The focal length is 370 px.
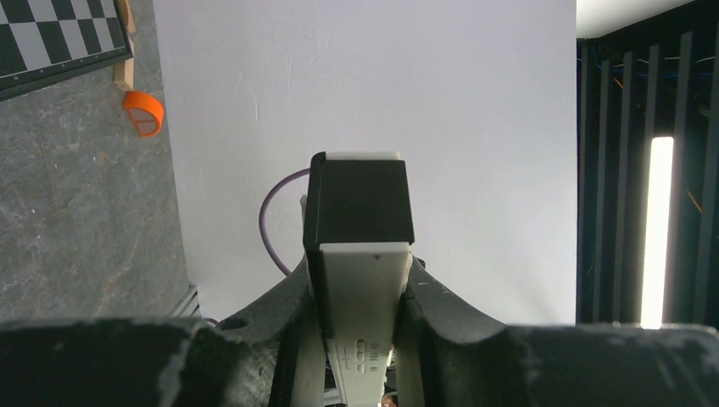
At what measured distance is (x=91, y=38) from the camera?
1.338ft

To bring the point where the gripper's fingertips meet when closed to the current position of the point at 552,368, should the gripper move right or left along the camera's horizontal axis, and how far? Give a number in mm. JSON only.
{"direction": "right", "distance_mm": 18}

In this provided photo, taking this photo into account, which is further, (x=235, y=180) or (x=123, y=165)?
(x=235, y=180)

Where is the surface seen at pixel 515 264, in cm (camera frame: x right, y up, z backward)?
(37.6, -15.1, -91.2)

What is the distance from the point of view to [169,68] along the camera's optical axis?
0.713m

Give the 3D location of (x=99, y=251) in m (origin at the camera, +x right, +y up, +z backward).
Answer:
(-0.313, -0.055, -0.427)

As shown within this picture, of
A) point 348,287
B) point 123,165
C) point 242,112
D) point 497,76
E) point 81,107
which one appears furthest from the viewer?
point 497,76

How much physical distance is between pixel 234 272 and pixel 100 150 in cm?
41.1

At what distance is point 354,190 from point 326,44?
30.21 inches

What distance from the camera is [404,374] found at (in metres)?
0.088

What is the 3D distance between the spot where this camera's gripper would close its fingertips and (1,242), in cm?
32.2

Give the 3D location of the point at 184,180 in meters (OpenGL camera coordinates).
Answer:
(-0.369, 0.050, -0.744)

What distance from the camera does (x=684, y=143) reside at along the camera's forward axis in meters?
1.721

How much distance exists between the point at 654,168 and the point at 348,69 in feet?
6.046

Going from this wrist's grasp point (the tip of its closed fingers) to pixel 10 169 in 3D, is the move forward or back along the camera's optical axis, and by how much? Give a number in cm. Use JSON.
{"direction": "forward", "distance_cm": 15.7}

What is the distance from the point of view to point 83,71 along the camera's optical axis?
0.386m

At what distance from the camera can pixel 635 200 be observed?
80.45 inches

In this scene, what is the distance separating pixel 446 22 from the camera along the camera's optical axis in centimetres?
79.7

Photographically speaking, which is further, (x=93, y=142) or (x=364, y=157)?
(x=93, y=142)

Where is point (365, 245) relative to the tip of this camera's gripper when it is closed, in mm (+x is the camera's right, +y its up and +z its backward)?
(2, 10, 74)

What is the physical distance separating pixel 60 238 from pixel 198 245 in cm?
41.5

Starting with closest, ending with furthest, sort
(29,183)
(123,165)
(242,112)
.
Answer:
1. (29,183)
2. (123,165)
3. (242,112)

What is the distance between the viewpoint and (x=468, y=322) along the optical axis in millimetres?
72

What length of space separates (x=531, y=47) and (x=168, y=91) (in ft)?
2.566

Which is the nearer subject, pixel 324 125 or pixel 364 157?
pixel 364 157

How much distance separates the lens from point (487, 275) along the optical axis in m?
0.908

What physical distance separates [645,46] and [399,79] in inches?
74.82
